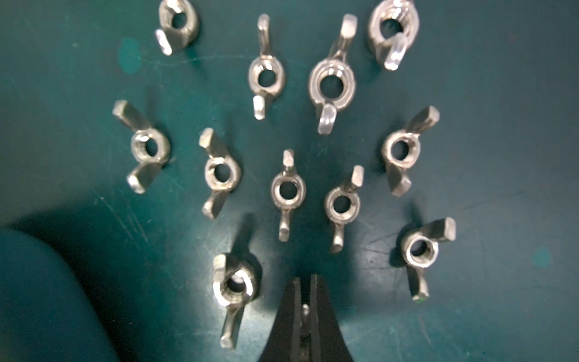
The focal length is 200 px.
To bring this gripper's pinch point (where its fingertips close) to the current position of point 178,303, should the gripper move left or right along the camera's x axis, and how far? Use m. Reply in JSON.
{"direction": "left", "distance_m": 0.061}

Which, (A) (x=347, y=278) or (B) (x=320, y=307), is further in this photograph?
(A) (x=347, y=278)

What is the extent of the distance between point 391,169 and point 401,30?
2.31 inches

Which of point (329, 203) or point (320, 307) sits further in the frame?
point (329, 203)

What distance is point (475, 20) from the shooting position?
8.9 centimetres

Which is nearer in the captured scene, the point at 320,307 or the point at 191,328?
the point at 320,307

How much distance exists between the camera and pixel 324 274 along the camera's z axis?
10.1 cm

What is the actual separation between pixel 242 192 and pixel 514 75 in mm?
133

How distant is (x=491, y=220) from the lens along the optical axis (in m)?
0.097

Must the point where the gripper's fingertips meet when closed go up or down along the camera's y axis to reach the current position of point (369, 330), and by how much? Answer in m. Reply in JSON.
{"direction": "down", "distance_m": 0.020}

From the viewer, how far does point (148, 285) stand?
0.339 ft

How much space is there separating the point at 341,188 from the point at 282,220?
3.0 cm

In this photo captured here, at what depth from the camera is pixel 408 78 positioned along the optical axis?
0.092 m

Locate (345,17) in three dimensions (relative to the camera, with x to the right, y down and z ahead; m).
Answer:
(0.022, -0.059, 0.080)

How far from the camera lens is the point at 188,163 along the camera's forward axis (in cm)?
9.8

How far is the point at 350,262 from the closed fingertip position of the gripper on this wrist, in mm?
29

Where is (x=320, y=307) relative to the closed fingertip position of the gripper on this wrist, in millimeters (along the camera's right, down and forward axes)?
(6, -8, -22)

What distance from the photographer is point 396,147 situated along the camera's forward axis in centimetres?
9.5

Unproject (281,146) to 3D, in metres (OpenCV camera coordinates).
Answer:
(-0.003, -0.014, 0.096)

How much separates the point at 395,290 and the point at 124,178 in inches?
5.68

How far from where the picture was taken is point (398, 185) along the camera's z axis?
0.084m

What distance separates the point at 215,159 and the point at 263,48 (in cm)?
5.0

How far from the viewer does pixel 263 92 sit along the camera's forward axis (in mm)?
90

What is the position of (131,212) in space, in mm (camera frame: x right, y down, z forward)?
(-78, 15, 101)

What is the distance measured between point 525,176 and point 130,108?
0.594 ft
